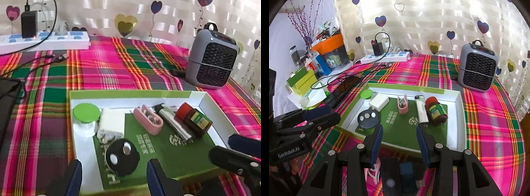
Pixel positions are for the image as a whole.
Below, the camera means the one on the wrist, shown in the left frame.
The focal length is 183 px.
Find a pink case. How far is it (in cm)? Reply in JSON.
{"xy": [148, 119], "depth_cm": 24.6}
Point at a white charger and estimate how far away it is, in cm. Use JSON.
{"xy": [112, 124], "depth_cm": 22.6}
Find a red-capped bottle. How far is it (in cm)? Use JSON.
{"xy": [195, 118], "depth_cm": 25.1}
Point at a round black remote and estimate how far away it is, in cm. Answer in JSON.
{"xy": [123, 157], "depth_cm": 19.6}
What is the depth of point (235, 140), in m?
0.168
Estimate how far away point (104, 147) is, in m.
0.223
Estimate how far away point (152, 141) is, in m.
0.241
